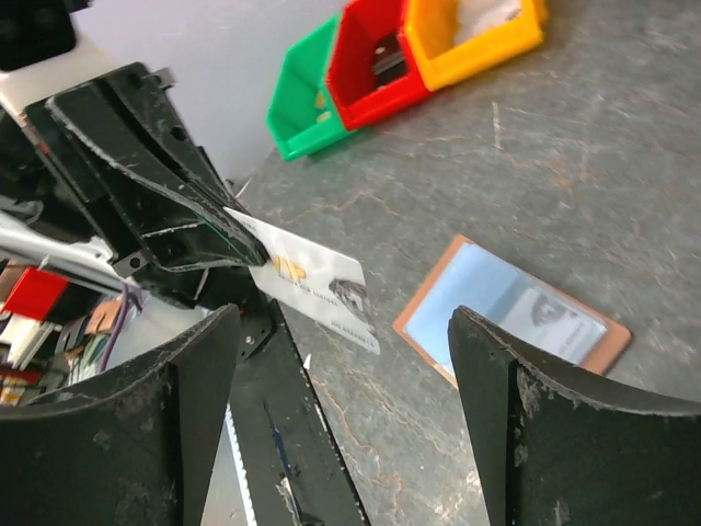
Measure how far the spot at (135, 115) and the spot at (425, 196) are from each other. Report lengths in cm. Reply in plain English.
They're about 29.6 cm apart.
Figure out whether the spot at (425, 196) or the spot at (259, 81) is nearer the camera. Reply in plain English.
Pretty sure it's the spot at (425, 196).
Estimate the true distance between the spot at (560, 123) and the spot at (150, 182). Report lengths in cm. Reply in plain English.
approx 33.3 cm
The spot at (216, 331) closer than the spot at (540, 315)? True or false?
true
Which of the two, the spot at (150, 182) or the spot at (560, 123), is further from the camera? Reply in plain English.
The spot at (560, 123) lies farther out.
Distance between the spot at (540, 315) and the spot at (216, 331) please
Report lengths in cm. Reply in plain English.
About 25.2 cm apart.
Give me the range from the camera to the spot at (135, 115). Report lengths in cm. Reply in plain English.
21.1 cm, roughly.
